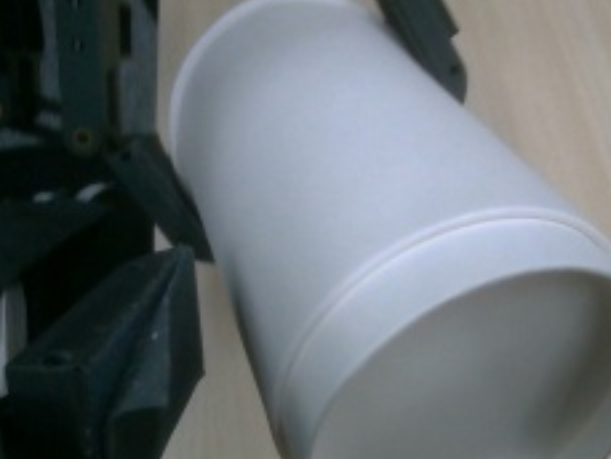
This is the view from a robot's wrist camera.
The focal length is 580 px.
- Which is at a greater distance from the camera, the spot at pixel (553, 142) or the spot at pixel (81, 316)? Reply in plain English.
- The spot at pixel (553, 142) is further away.
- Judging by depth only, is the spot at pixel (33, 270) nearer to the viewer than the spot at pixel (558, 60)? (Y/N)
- N.
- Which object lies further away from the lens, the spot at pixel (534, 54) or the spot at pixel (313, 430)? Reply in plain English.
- The spot at pixel (534, 54) is the farther one.
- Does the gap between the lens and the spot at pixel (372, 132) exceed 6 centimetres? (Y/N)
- Y.
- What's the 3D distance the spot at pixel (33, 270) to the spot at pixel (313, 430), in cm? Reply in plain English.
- Looks like 30.9 centimetres.
